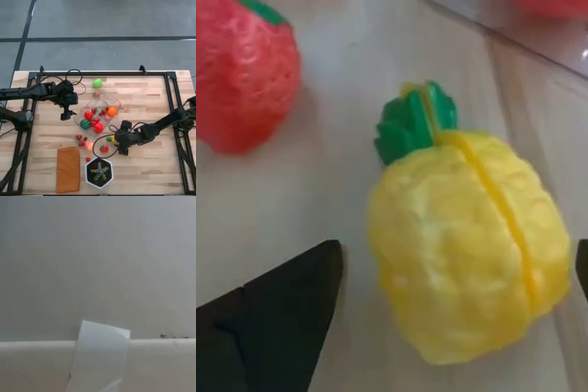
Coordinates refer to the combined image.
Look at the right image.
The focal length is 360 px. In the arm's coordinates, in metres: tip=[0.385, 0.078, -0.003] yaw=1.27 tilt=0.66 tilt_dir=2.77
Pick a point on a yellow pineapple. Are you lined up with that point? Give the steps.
Yellow pineapple: pixel (464, 261)
Where the gripper would land if it went straight down: (471, 255)
Gap right in the image ~ -0.008 m
Gap up in the image ~ -0.006 m
Image right, in the arm's axes = (cos(yaw), sin(yaw)) = (cos(1.27), sin(1.27)) = (0.296, 0.955)
Image up, in the arm's axes = (-sin(yaw), cos(yaw)) = (-0.955, 0.296)
Move = gap right * image right + gap up * image up = -0.008 * (0.296, 0.955) + (-0.006) * (-0.955, 0.296) = (0.003, -0.009) m
New position = tip + move = (0.385, 0.078) + (0.003, -0.009) = (0.388, 0.069) m
Length of the move = sqrt(0.003**2 + (-0.009)**2) = 0.009 m
Lined up (within 0.02 m)? 0.009 < 0.02, so yes
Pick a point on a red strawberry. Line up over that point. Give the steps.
Red strawberry: pixel (209, 71)
Where the gripper would land if it went straight down: (471, 255)
Gap right in the image ~ -0.069 m
Gap up in the image ~ 0.040 m
Image right, in the arm's axes = (cos(yaw), sin(yaw)) = (cos(1.27), sin(1.27)) = (0.296, 0.955)
Image up, in the arm's axes = (-sin(yaw), cos(yaw)) = (-0.955, 0.296)
Move = gap right * image right + gap up * image up = -0.069 * (0.296, 0.955) + 0.040 * (-0.955, 0.296) = (-0.059, -0.054) m
New position = tip + move = (0.385, 0.078) + (-0.059, -0.054) = (0.326, 0.024) m
Length of the move = sqrt((-0.059)**2 + (-0.054)**2) = 0.080 m
Already lined up (within 0.02 m)? 0.080 >= 0.02, so no
